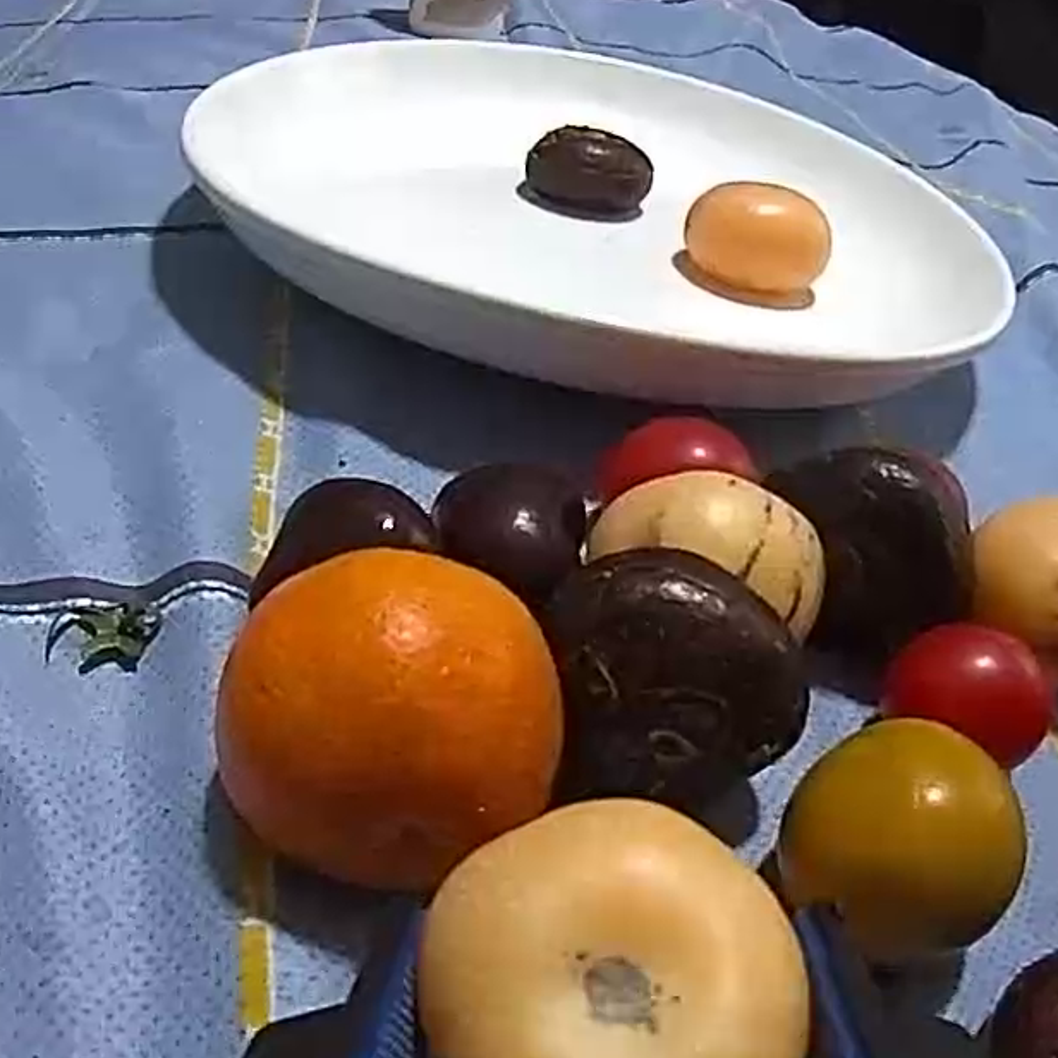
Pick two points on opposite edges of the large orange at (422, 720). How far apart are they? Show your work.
Real size ≈ 4.4 cm
Edges: (217, 720), (560, 720)
Size in pixels = 560 − 217 = 343 px
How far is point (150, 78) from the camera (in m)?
0.392
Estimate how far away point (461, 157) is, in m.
0.338
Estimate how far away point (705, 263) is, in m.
0.297
